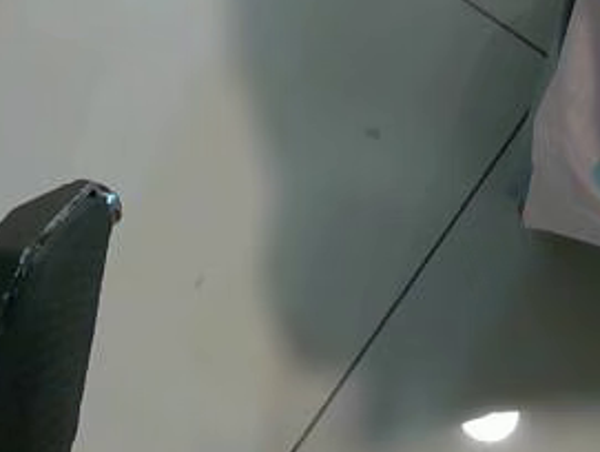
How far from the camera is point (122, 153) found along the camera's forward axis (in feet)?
2.69

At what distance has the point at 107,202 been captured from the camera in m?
0.11

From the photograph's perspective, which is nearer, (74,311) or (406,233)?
(74,311)

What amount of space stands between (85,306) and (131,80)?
756 millimetres

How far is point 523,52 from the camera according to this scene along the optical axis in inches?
33.82

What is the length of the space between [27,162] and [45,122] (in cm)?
4.0

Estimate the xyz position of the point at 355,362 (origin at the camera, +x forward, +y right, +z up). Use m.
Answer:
(0.796, 0.049, -0.114)

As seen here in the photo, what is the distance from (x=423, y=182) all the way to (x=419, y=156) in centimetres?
2.6

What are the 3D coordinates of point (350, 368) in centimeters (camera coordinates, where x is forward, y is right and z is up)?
(79.4, 4.5, -12.0)

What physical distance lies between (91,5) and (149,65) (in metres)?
0.08

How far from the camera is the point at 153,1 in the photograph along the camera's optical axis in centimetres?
85.5

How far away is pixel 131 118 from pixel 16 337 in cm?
76.5

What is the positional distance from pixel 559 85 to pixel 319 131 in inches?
15.94

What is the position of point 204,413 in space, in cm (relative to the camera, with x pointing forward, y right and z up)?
(77.4, -7.8, -15.2)

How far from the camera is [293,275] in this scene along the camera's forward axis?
0.81 meters

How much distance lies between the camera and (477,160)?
0.84 m

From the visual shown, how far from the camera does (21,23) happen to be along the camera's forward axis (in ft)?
2.76

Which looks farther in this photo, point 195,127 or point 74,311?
point 195,127

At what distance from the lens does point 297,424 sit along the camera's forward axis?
2.552 ft

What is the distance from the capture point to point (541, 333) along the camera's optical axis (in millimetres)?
816
